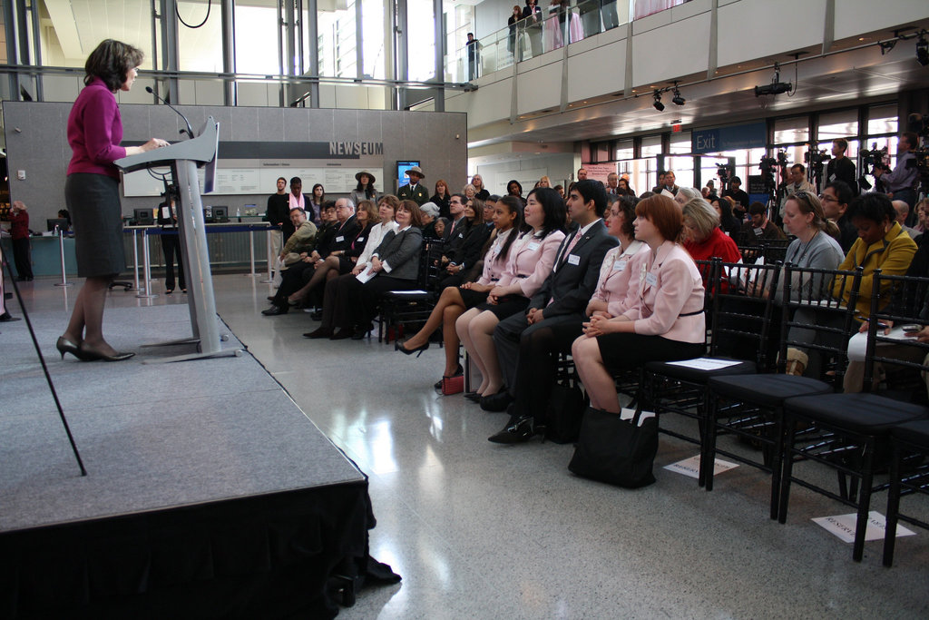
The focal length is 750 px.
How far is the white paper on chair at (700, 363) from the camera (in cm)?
294.1
